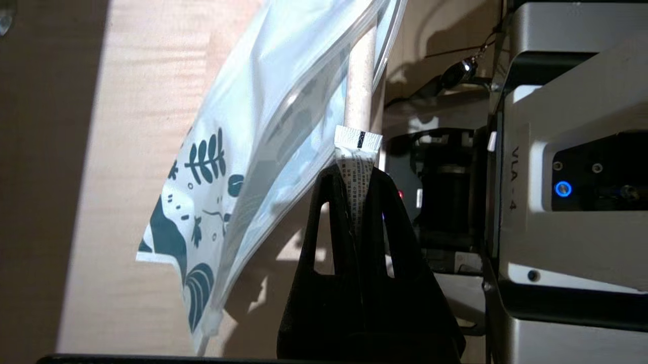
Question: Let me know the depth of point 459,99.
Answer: 78.5 cm

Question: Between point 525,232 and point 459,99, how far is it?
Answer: 57.5 cm

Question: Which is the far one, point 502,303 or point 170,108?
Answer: Point 502,303

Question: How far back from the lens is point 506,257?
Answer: 32.3 cm

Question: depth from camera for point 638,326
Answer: 30.3 cm

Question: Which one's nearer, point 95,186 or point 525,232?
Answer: Point 95,186

